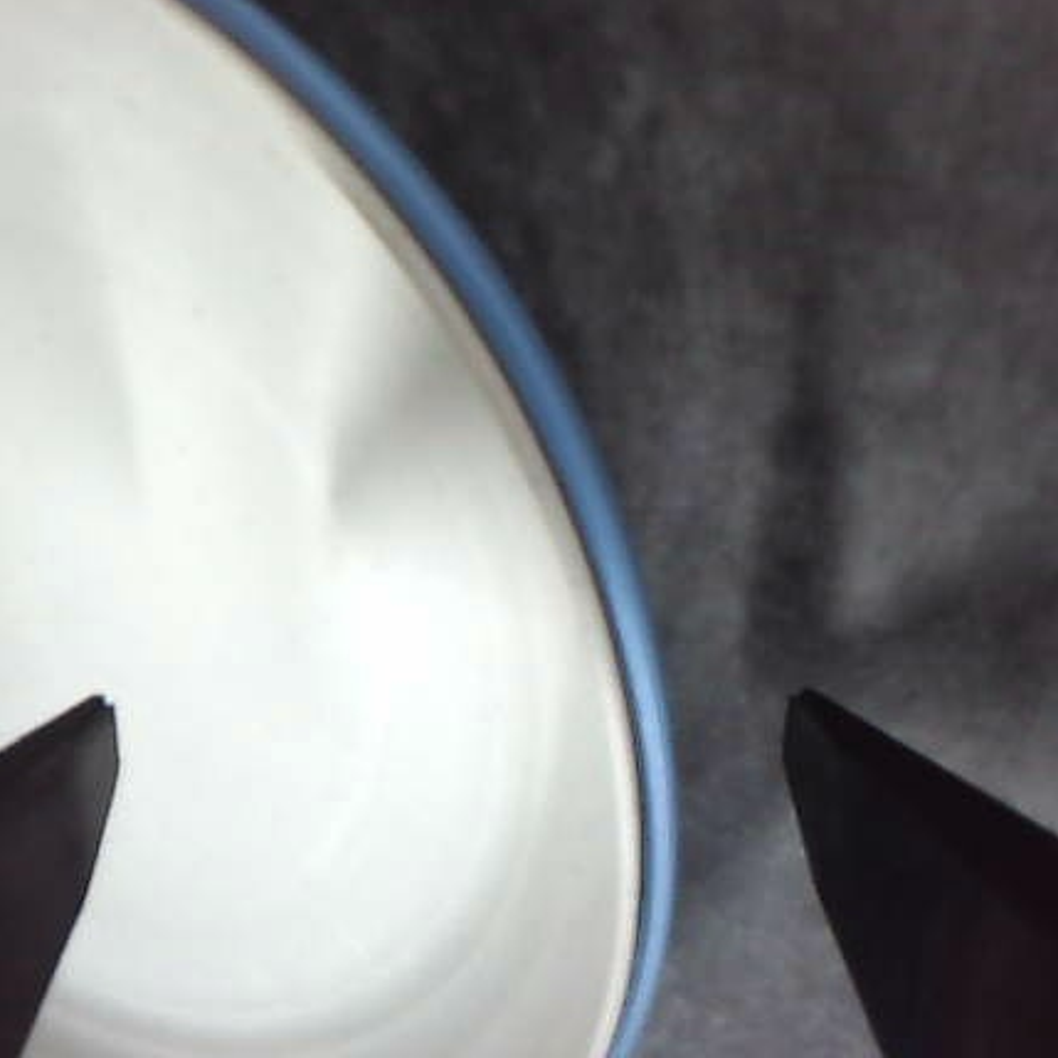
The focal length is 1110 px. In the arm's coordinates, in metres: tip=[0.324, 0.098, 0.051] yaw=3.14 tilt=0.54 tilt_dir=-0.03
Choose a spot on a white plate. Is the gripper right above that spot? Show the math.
White plate: at (65, 385)
Going straight down, the gripper lands at: (541, 649)
Error right in the picture: about -0.076 m
Error up in the picture: about 0.024 m
Picture right, in the arm's axes = (cos(yaw), sin(yaw)) = (cos(3.14), sin(3.14)) = (-1.000, 0.002)
Picture up, in the arm's axes = (-sin(yaw), cos(yaw)) = (-0.002, -1.000)
Move = error right * picture right + error up * picture up = -0.076 * (-1.000, 0.002) + 0.024 * (-0.002, -1.000) = (0.076, -0.024) m
New position = tip + move = (0.324, 0.098) + (0.076, -0.024) = (0.400, 0.074) m
Distance to move = sqrt(0.076^2 + (-0.024)^2) = 0.080 m
Lined up (within 0.02 m)? 0.080 >= 0.02, so no
